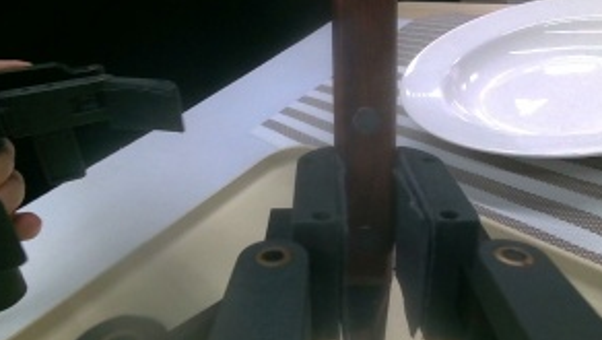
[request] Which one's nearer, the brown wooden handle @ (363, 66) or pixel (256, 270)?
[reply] pixel (256, 270)
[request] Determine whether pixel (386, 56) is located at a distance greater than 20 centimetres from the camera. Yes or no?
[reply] No
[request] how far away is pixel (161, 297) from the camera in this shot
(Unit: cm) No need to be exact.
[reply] 28
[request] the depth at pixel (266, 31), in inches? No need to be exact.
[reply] 34
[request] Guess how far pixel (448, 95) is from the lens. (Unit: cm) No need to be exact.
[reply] 32
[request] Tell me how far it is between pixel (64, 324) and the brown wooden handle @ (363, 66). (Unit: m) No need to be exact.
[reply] 0.28
